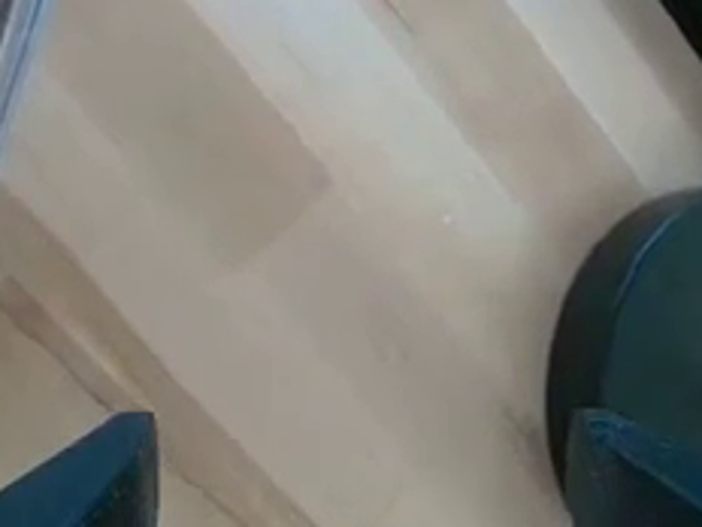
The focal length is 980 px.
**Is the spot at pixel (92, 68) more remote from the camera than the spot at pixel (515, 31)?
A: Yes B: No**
B: No

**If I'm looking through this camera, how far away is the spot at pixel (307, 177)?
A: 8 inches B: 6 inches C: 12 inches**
C: 12 inches

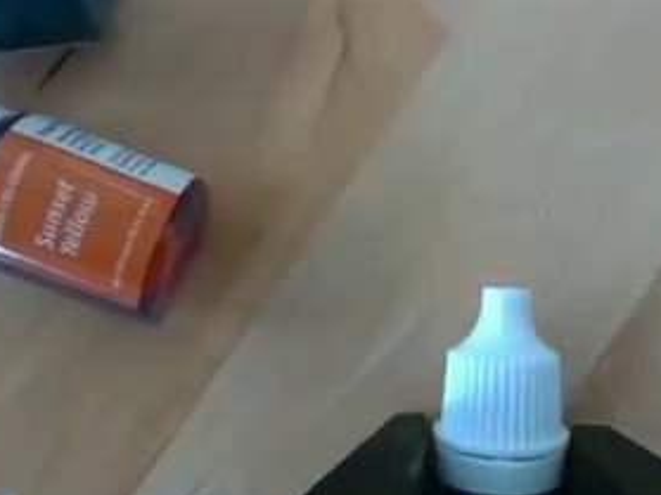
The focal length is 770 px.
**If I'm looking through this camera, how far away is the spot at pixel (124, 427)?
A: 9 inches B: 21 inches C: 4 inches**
C: 4 inches

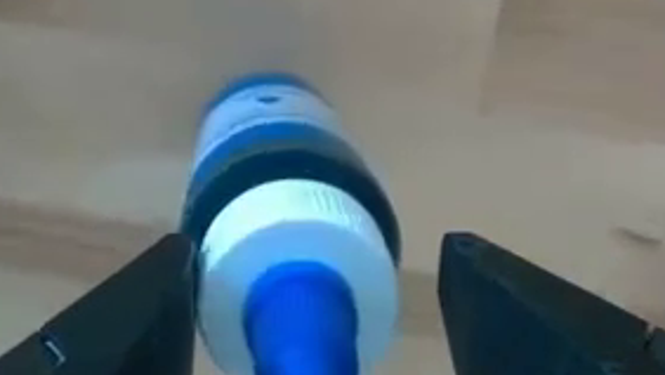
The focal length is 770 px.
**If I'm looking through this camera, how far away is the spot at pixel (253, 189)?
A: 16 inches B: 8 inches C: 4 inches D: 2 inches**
C: 4 inches

